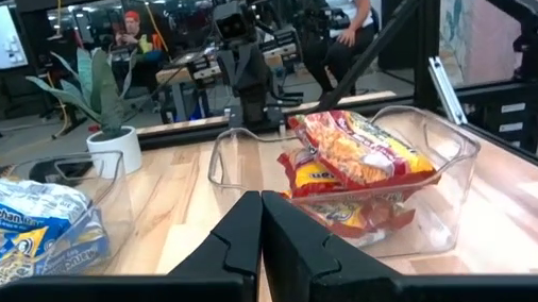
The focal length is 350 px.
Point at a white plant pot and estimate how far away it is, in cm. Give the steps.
Location: (124, 141)
Endpoints: (92, 158), (138, 147)
Span in pixels = √((138 − 92)² + (158 − 147)²) = 47 px
Actual span ≈ 9.2 cm
Depth = focal length × actual span / span in pixels = 350 × 9.2 / 47 = 68.5 cm
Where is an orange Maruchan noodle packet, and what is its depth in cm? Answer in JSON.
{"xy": [370, 161], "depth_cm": 35.2}
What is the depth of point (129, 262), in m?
0.42
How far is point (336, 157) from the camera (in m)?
0.36
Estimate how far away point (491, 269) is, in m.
0.32
